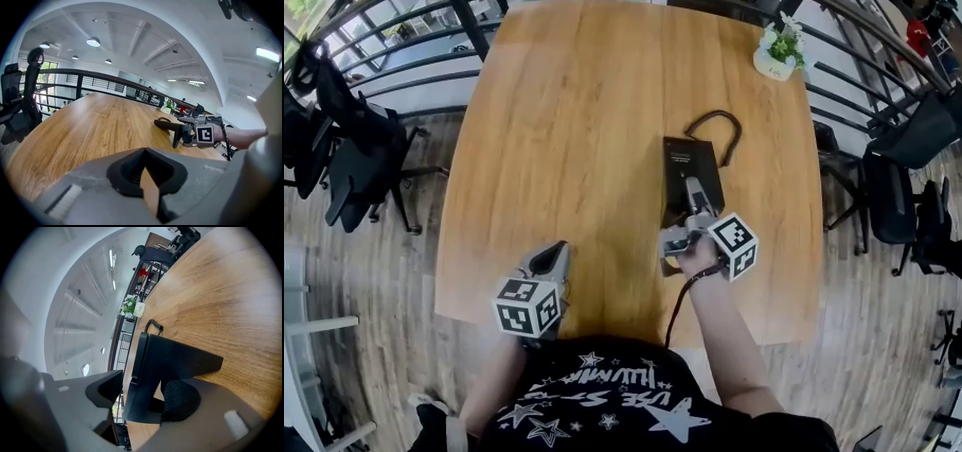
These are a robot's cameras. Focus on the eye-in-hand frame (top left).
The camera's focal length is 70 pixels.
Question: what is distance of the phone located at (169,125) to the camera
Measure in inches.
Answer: 12.8in

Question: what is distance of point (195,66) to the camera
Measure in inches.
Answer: 100.4in

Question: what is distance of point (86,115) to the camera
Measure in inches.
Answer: 10.1in

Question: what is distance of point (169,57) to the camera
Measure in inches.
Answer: 116.9in

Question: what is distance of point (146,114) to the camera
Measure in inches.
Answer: 21.5in

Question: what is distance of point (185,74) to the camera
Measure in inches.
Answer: 151.0in

